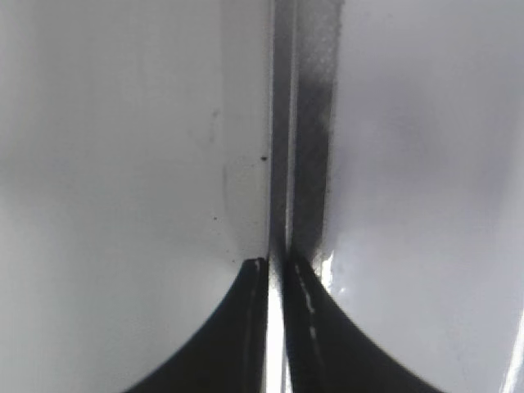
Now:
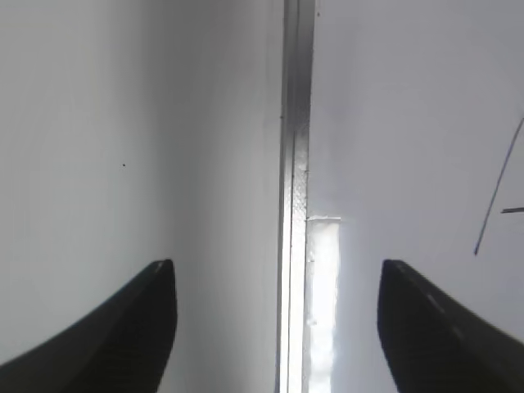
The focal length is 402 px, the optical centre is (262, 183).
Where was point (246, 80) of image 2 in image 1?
[183, 68]
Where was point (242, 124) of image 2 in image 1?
[181, 172]
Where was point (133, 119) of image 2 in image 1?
out of view
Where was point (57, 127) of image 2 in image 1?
out of view
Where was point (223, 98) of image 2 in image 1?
[127, 113]
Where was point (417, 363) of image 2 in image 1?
on the gripper
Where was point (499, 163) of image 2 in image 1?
out of view
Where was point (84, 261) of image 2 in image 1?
out of view
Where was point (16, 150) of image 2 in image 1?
out of view
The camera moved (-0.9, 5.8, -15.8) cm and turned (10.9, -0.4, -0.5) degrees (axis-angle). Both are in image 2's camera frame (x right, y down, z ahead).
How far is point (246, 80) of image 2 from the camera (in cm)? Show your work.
Match in image 1: (183, 68)
Lens distortion: small
Without the rotation = (183, 68) rotated by (-10.9, 0.4, 0.5) degrees = (189, 147)
Disparity in y = 147 - 80 = 67 px
Pixels from centre = 147 - 183 = -36 px
Depth = (focal length · move down - pixels from centre · move ahead) / disparity = (402 · 5.8 - (-36) · (-15.8)) / 67 = (2331.6 - 568.8) / 67 = 1762.8 / 67 = 26.3 cm
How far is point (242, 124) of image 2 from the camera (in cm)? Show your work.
Match in image 1: (181, 172)
Lens distortion: small
Without the rotation = (181, 172) rotated by (-10.9, 0.4, 0.5) degrees = (183, 248)
Disparity in y = 248 - 124 = 124 px
Pixels from centre = 248 - 183 = 65 px
Depth = (focal length · move down - pixels from centre · move ahead) / disparity = (402 · 5.8 - 65 · (-15.8)) / 124 = (2331.6 - (-1027)) / 124 = 3358.6 / 124 = 27.1 cm
